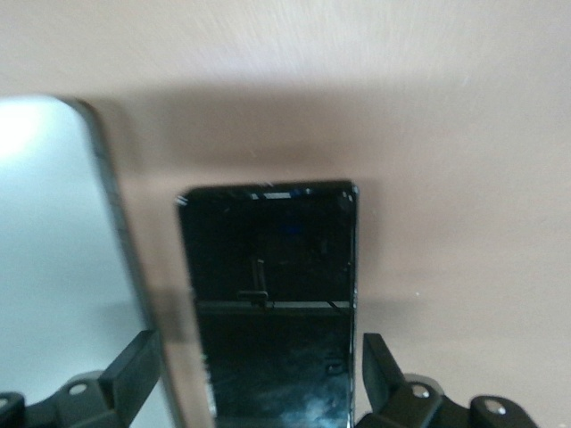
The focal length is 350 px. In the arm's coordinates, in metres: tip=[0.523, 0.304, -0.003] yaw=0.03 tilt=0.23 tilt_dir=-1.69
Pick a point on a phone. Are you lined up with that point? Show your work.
Phone: pixel (270, 249)
Where the gripper would land: (265, 340)
Error right in the image ≈ 0.005 m
Error up in the image ≈ 0.052 m
Image right, in the arm's axes = (cos(yaw), sin(yaw)) = (cos(0.03), sin(0.03)) = (1.000, 0.030)
Image up, in the arm's axes = (-sin(yaw), cos(yaw)) = (-0.030, 1.000)
Move = error right × image right + error up × image up = 0.005 × (1.000, 0.030) + 0.052 × (-0.030, 1.000) = (0.003, 0.052) m
New position = tip + move = (0.523, 0.304) + (0.003, 0.052) = (0.526, 0.356) m
Distance to move = √(0.003² + 0.052²) = 0.052 m
Lined up (within 0.02 m)? 0.052 ≥ 0.02, so no
